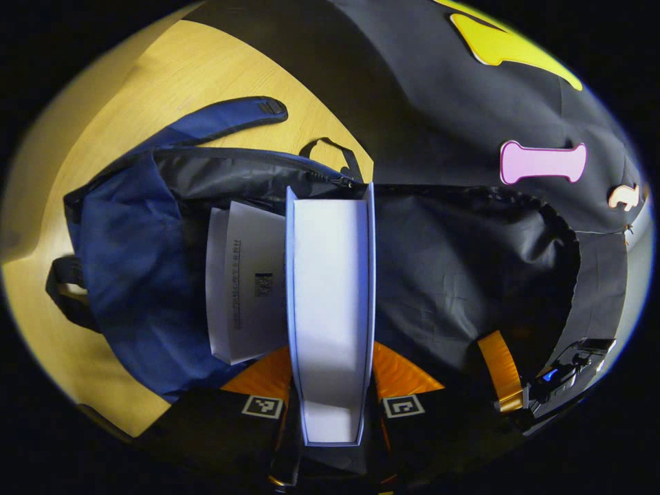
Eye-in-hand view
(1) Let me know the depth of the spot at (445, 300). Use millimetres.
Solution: roughly 167 mm
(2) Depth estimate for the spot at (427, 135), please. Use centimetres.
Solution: roughly 38.7 cm
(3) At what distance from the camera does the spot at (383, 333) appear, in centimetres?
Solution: roughly 18.8 cm
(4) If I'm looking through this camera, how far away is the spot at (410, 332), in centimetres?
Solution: roughly 17.9 cm
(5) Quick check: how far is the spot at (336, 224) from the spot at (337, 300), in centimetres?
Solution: roughly 3.8 cm
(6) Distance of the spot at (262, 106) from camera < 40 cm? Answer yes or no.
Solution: yes
